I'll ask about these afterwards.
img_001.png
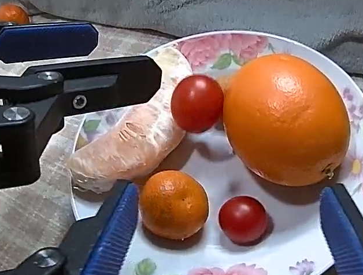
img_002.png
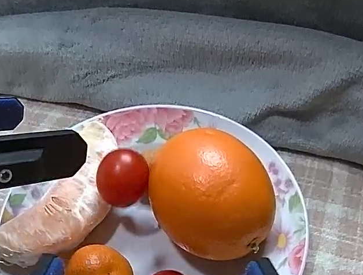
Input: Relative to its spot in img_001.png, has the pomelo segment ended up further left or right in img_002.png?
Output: left
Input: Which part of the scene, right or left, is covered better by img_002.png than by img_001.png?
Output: right
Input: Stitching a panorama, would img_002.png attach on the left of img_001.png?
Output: no
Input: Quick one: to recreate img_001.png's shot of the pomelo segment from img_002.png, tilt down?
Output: yes
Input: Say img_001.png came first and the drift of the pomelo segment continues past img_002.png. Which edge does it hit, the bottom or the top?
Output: the bottom
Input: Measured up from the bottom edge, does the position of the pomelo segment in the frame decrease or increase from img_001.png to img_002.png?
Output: decrease
